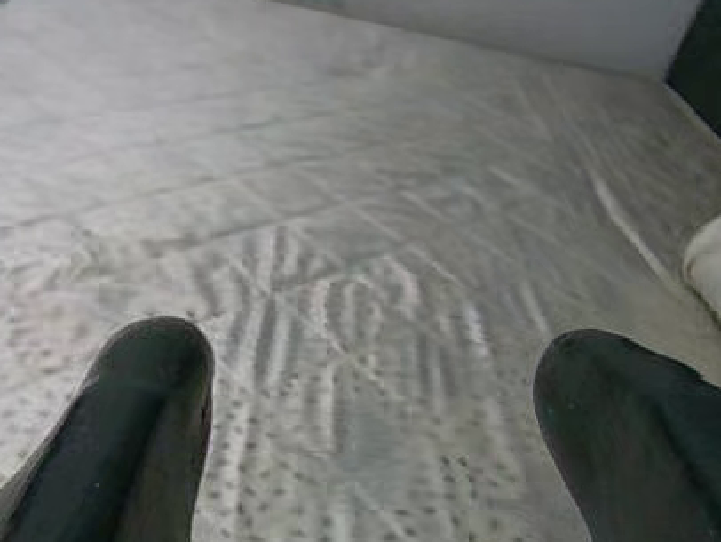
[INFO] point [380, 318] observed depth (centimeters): 68.5
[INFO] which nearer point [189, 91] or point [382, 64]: point [189, 91]
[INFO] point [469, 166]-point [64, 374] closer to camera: point [64, 374]
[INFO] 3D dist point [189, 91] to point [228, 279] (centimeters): 41.7
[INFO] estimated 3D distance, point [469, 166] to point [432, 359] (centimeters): 43.0
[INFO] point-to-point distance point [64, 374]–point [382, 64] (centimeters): 88.1
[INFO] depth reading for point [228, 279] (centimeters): 67.8
